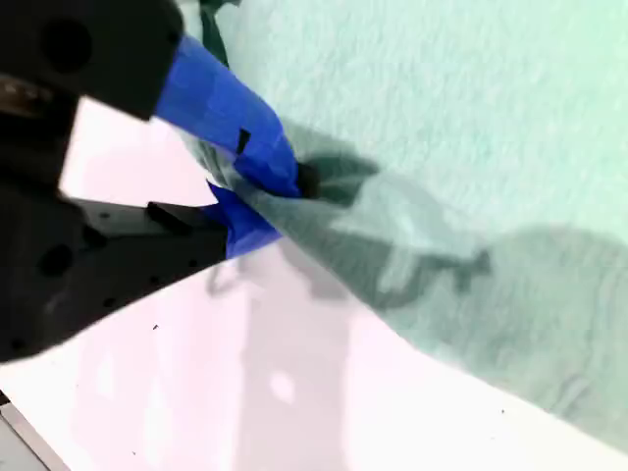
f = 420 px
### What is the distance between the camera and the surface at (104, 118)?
19.1 cm

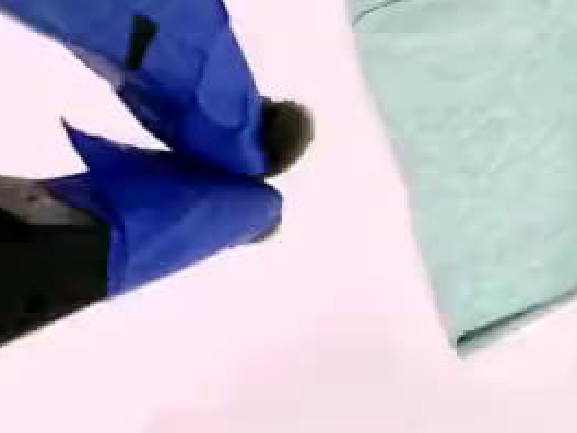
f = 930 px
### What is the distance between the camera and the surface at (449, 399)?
17.9 cm

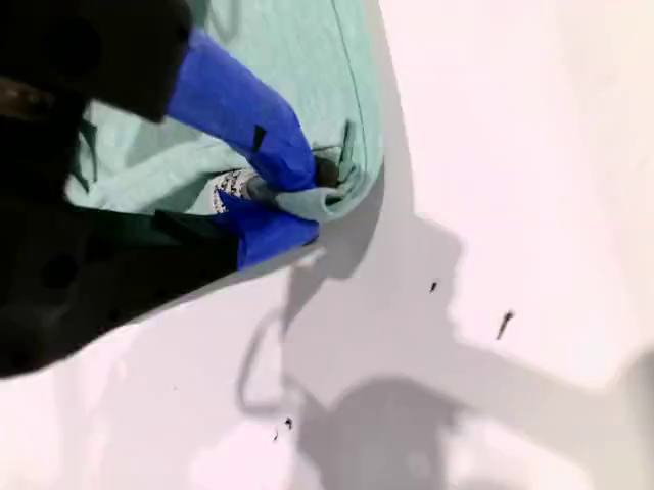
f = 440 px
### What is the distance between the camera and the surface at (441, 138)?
10.1 cm

